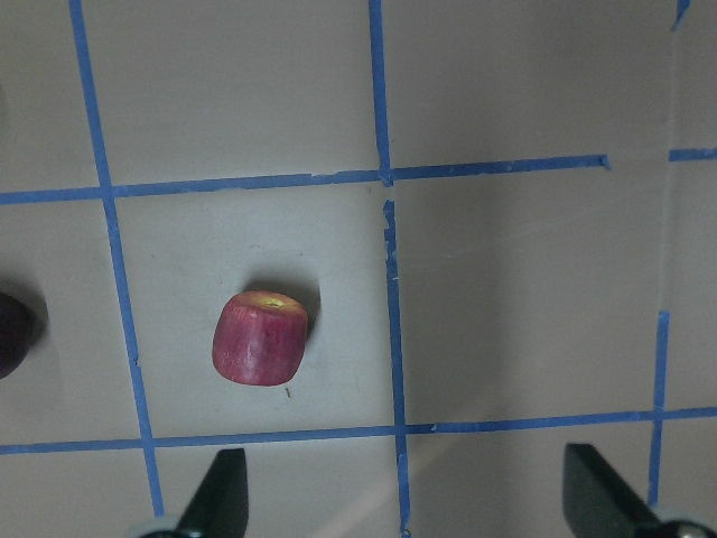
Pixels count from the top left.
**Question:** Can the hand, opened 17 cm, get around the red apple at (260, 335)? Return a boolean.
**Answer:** true

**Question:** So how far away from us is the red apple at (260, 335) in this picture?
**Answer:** 39.8 cm

